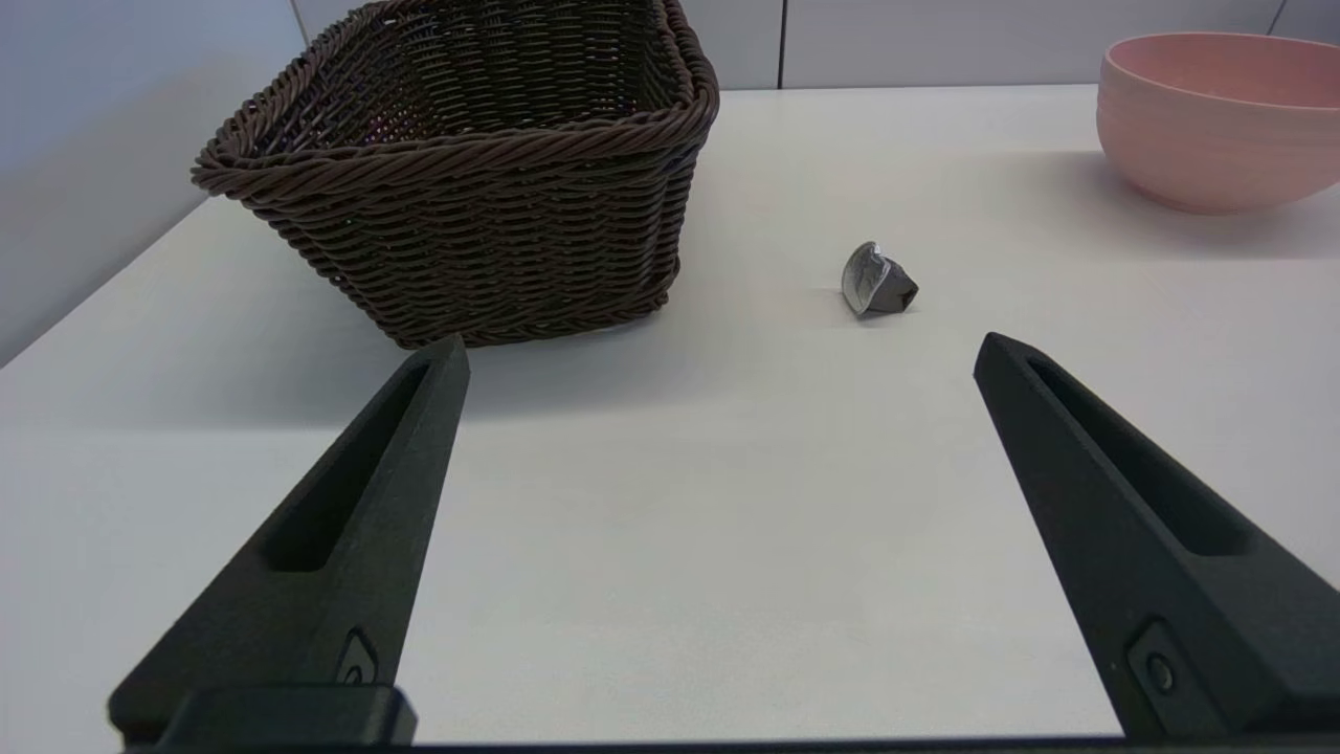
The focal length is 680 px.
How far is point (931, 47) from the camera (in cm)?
57.8
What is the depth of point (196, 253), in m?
0.402
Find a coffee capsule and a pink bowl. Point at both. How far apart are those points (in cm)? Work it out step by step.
Coffee capsule: pixel (877, 283), depth ~ 31.2 cm
Pink bowl: pixel (1221, 116), depth ~ 33.7 cm
Gap in the image plane ~ 20.1 cm
Depth gap = 33.7 - 31.2 = 2.5 cm
Total distance = sqrt(gap in the image plane**2 + depth gap**2) = sqrt(20.1**2 + 2.5**2) = 20.3 cm
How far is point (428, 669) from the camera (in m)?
0.198
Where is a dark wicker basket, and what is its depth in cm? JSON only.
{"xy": [470, 178], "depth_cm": 23.7}
